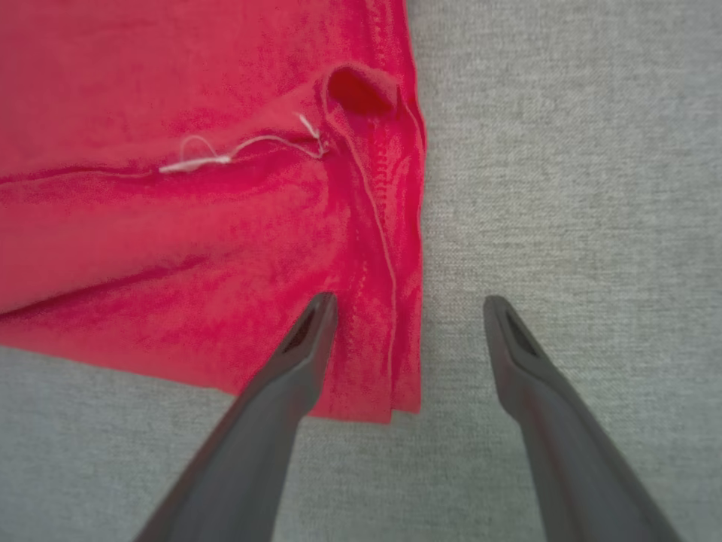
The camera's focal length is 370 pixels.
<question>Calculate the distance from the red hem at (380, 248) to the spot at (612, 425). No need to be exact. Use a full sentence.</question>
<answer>As the crow flies, the red hem at (380, 248) to the spot at (612, 425) is 88 mm.</answer>
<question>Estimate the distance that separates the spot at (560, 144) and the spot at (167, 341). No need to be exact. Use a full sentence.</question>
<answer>The spot at (167, 341) lies at a distance from the spot at (560, 144) of about 148 mm.</answer>
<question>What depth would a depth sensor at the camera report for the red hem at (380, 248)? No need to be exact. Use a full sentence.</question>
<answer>The depth of the red hem at (380, 248) is 114 mm.</answer>
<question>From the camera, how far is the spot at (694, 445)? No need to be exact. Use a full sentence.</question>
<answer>From the viewpoint of this photo, the spot at (694, 445) is 97 mm away.</answer>
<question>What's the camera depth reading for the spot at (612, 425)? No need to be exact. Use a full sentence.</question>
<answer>Relative to the camera, the spot at (612, 425) sits at a depth of 103 mm.</answer>
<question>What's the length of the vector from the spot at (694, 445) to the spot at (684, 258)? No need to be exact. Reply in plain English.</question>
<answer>Straight-line distance, the spot at (694, 445) to the spot at (684, 258): 55 mm.</answer>
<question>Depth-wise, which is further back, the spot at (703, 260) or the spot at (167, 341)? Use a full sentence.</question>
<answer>Comparing the spot at (703, 260) with the spot at (167, 341), the object at greater depth is the spot at (167, 341).</answer>
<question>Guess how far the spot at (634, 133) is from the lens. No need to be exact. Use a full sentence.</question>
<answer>Seen from the camera, the spot at (634, 133) lies at a depth of 103 mm.</answer>
